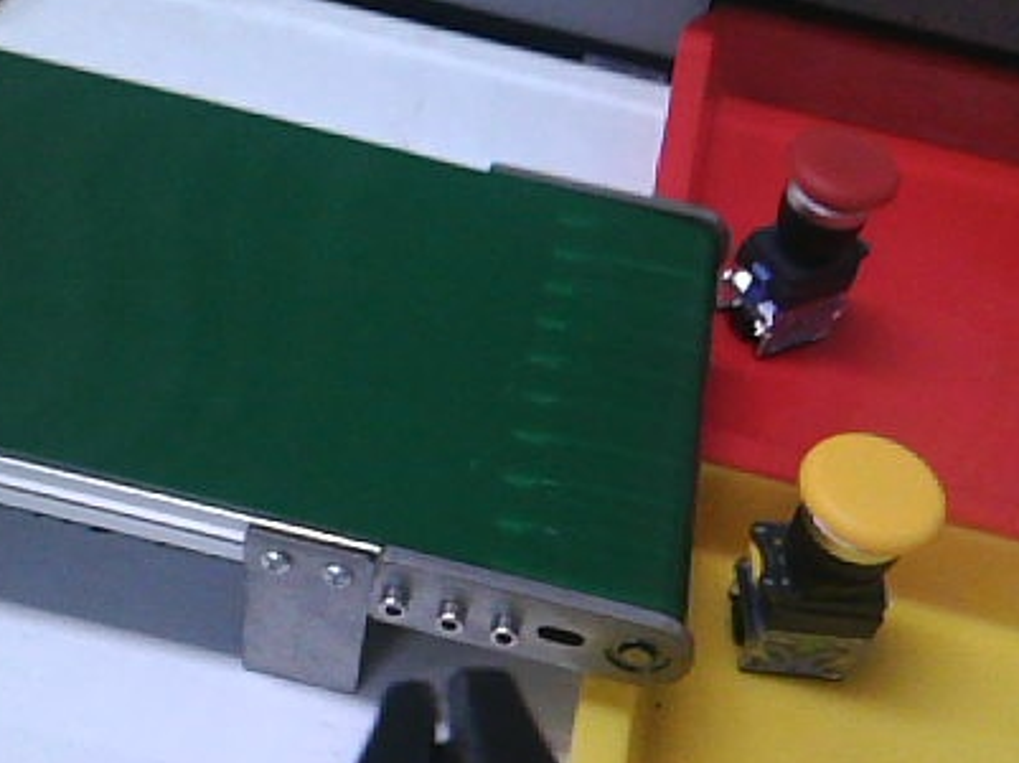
how wide would u say the yellow button located at (852,540) is
36 mm
need distance the red button located at (819,222) to the yellow button located at (852,540)
137 mm
